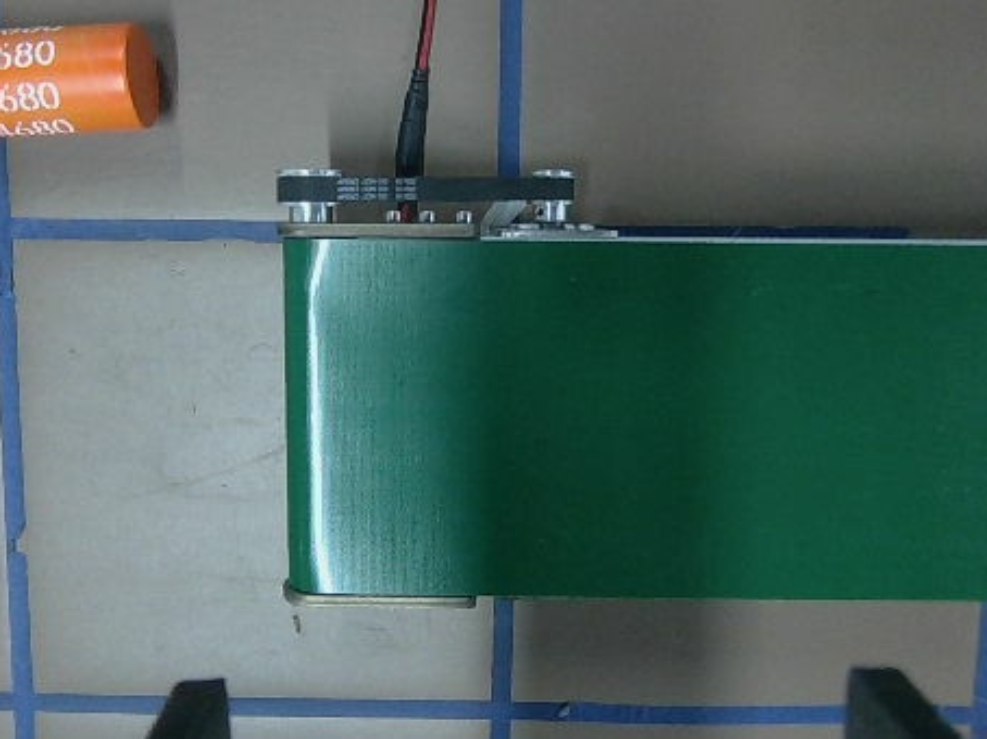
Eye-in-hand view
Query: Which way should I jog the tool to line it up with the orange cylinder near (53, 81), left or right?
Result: Left, no doubt.
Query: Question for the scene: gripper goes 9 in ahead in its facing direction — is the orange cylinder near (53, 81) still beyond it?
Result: Yep.
